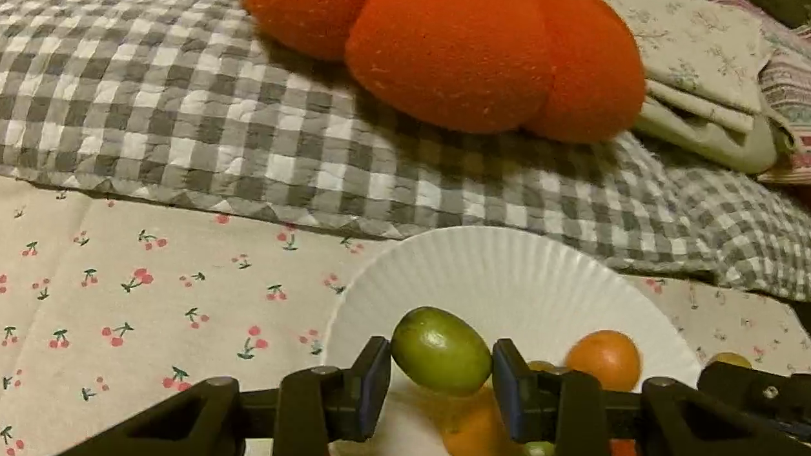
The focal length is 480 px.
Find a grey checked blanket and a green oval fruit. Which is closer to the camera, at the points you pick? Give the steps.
Grey checked blanket: at (137, 82), depth ≈ 24.5 cm
Green oval fruit: at (435, 348), depth ≈ 14.7 cm
Compare the depths: 14.7 < 24.5
Answer: green oval fruit
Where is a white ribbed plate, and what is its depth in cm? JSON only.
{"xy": [521, 287], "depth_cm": 27.3}
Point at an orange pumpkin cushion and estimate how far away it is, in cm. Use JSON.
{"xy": [464, 42], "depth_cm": 25.9}
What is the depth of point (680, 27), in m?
0.536
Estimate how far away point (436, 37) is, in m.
0.255
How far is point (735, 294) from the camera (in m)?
0.369
